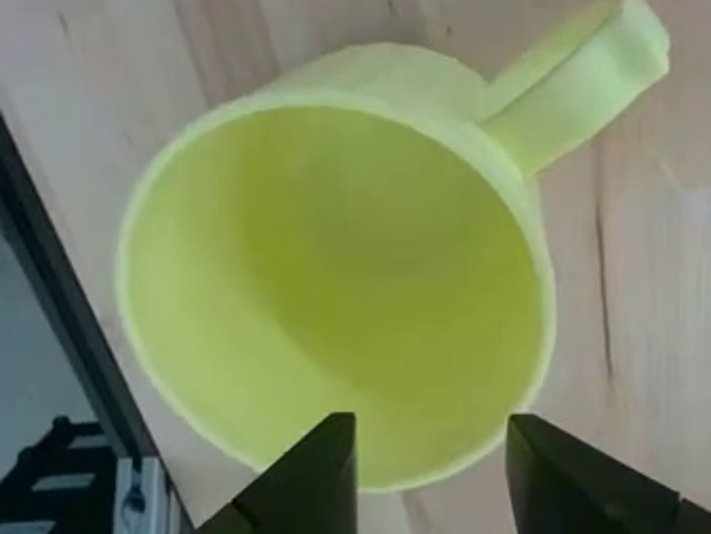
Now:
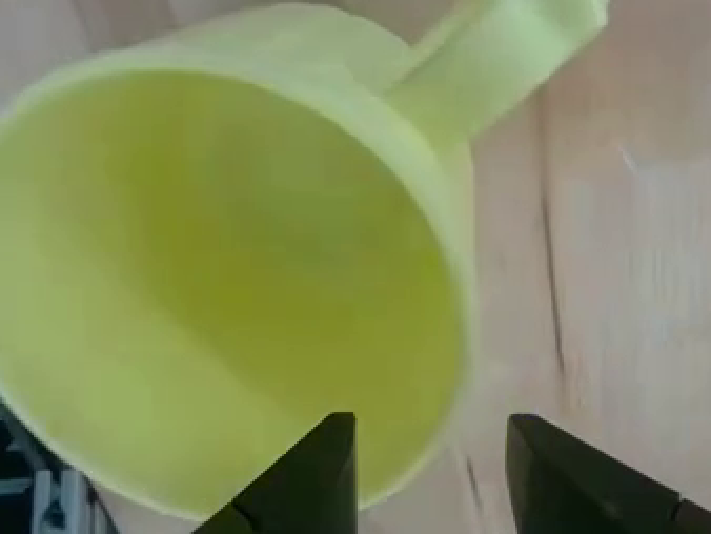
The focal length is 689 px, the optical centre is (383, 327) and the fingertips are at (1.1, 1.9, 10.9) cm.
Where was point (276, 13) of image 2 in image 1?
[371, 50]
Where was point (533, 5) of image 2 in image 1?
[607, 55]
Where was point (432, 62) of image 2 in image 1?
[522, 99]
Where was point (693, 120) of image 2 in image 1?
out of view
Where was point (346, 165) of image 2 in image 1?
[446, 187]
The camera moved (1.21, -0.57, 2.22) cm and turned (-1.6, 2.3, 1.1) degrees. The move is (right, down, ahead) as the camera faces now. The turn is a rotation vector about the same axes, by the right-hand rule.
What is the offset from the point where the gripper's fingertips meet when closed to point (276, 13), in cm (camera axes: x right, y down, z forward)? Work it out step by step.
In image 1: (371, 50)
Lens distortion: small
Without the rotation = (371, 50) rotated by (1.6, -2.3, -1.1) degrees = (337, 27)
Parallax in x = 337 - 276 = 61 px
Pixels from centre = 337 - 383 = -46 px
Depth = (focal length * move right - pixels from centre * move ahead) / parallax = (689 * 1.21 - (-46) * 2.22) / 61 = (833.69 - (-102.12)) / 61 = 935.81 / 61 = 15.3 cm
Right of the camera = (x - centre x) * depth / focal length = (276 - 383) * 15.3 / 689 = -2.4 cm
Down from the camera = (y - centre y) * depth / focal length = (13 - 327) * 15.3 / 689 = -7.0 cm
Offset = (right, down, depth) - fingertips = (-2.4, -7.0, 15.3) - (1.1, 1.9, 10.9) = (-3.5, -8.9, 4.4) cm
Would the fingertips close on that exact spot? no
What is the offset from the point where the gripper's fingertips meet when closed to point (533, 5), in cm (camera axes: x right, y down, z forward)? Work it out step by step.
In image 1: (607, 55)
Lens distortion: small
Without the rotation = (607, 55) rotated by (1.6, -2.3, -1.1) degrees = (574, 32)
Parallax in x = 574 - 533 = 41 px
Pixels from centre = 574 - 383 = 191 px
Depth = (focal length * move right - pixels from centre * move ahead) / parallax = (689 * 1.21 - 191 * 2.22) / 41 = (833.69 - 424.02) / 41 = 409.67 / 41 = 10.0 cm
Right of the camera = (x - centre x) * depth / focal length = (533 - 383) * 10.0 / 689 = 2.2 cm
Down from the camera = (y - centre y) * depth / focal length = (5 - 327) * 10.0 / 689 = -4.7 cm
Offset = (right, down, depth) - fingertips = (2.2, -4.7, 10.0) - (1.1, 1.9, 10.9) = (1.1, -6.6, -0.9) cm
Would the fingertips close on that exact spot? no
